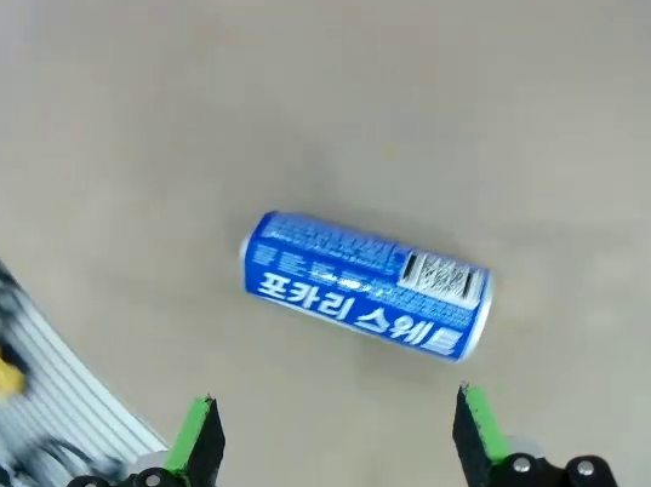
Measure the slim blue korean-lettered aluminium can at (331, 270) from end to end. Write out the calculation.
True size ≈ 13.0 cm
Endpoints: (243, 243), (485, 319)
Size in pixels = √((485 - 243)² + (319 - 243)²) = 254 px
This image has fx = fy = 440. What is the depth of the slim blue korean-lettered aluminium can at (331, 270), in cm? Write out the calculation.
Depth = focal length · true size / size in pixels = 440 · 13.0 / 254 = 22.5 cm
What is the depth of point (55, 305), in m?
0.354
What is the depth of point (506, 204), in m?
0.234
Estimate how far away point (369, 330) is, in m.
0.223
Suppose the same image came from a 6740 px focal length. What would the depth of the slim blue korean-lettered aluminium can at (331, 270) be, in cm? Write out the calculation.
Depth = focal length · true size / size in pixels = 6740 · 13.0 / 254 = 345.0 cm
